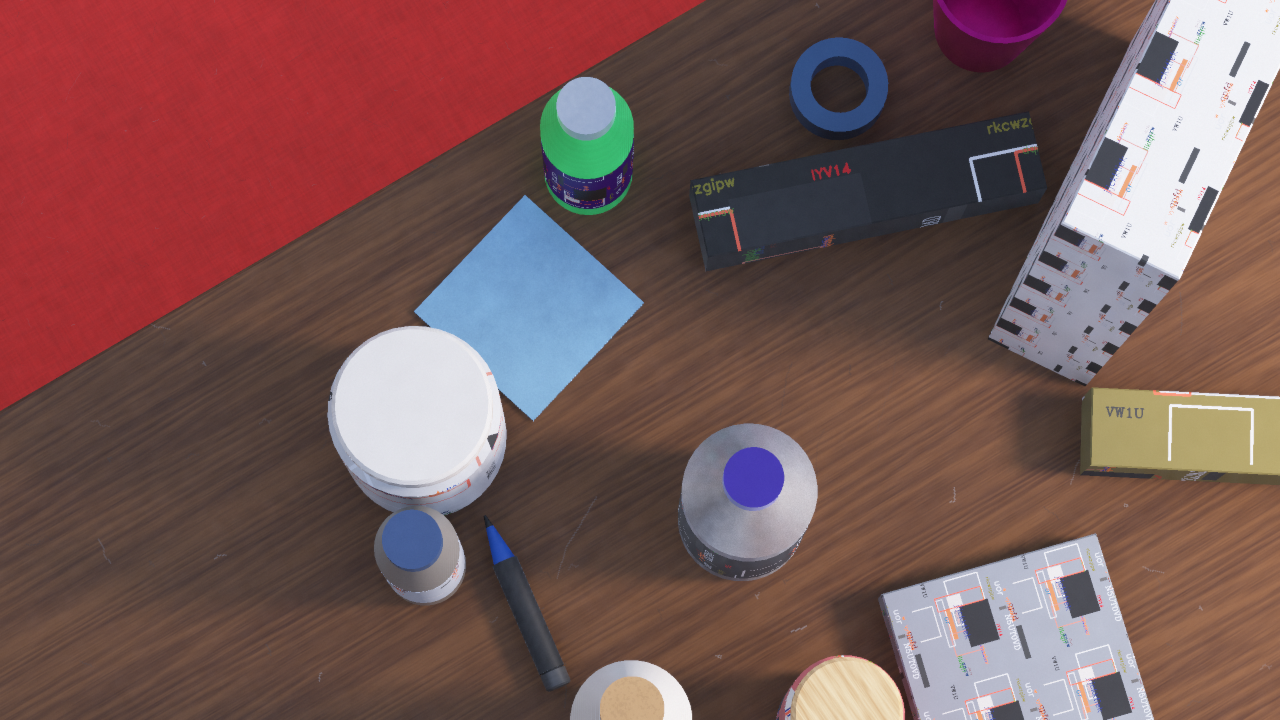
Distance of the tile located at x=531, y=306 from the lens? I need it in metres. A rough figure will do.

1.7

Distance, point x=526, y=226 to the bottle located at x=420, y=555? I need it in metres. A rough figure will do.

0.2

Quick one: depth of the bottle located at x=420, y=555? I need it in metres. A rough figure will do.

1.6

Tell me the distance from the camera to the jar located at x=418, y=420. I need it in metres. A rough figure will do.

1.6

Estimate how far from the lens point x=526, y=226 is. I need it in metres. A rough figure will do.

1.7

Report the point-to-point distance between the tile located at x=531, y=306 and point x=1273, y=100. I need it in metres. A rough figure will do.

0.4

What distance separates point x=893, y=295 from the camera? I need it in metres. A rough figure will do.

1.7

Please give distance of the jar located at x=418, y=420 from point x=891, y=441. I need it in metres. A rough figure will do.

0.3

